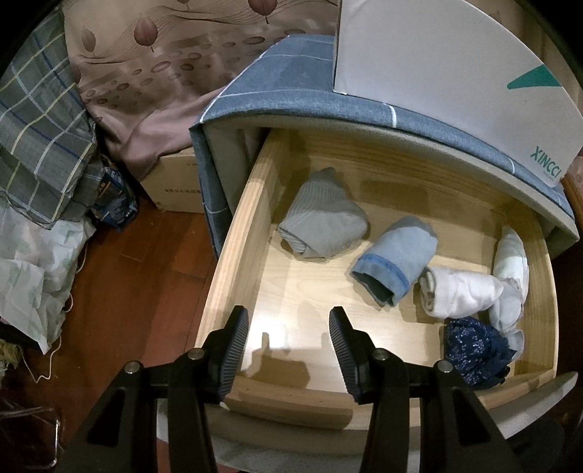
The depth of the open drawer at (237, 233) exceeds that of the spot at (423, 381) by 9.6 cm.
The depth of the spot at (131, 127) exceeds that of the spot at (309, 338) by 26.3 cm.
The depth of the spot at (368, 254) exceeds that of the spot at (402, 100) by 7.1 cm.
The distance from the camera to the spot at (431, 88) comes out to 10.5 cm.
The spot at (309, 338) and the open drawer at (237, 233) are 11.4 cm apart.
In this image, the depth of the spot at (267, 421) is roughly 10.4 cm.
